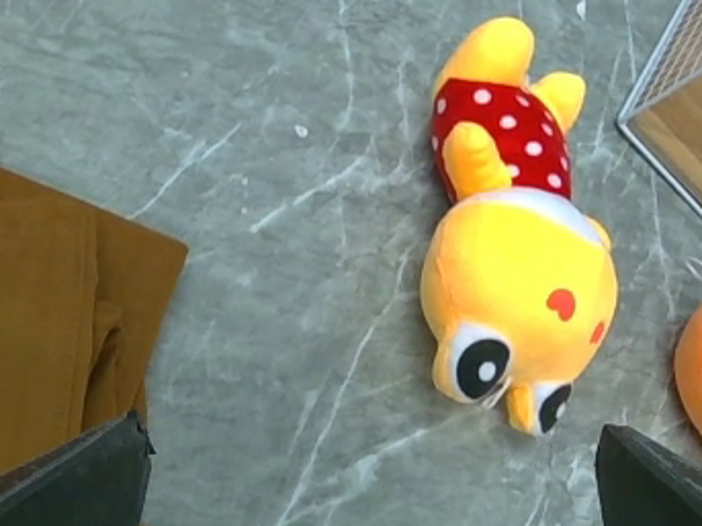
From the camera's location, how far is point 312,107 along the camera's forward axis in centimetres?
44.3

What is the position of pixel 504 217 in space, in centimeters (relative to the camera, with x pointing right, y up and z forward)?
(7.1, 2.0, 36.9)

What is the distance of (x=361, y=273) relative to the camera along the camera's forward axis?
1.386 feet

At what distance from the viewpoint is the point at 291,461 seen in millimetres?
373

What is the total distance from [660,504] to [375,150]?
0.359 meters

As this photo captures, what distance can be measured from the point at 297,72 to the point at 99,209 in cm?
14.7

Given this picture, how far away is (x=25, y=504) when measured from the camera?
0.103 m

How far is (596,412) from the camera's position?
1.513 feet

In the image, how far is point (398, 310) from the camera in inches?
16.74

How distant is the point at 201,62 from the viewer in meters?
0.423

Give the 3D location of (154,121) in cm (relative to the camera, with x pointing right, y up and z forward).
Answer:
(-9.4, 6.7, 40.0)

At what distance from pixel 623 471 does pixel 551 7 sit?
487 millimetres

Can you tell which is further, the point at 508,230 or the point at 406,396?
the point at 406,396

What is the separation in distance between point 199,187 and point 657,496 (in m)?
0.321

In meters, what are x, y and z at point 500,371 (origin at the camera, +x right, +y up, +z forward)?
(0.070, -0.051, 0.369)

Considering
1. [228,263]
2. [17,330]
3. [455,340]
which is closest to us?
[17,330]

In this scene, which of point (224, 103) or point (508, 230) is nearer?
point (508, 230)

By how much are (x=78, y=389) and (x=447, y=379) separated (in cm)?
16.3

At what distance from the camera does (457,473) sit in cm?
40.9

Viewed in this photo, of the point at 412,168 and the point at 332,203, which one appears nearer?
the point at 332,203

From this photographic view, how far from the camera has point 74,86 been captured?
0.389 metres

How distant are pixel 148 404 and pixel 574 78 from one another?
0.963 feet

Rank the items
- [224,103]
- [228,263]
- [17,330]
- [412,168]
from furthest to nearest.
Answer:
[412,168]
[224,103]
[228,263]
[17,330]
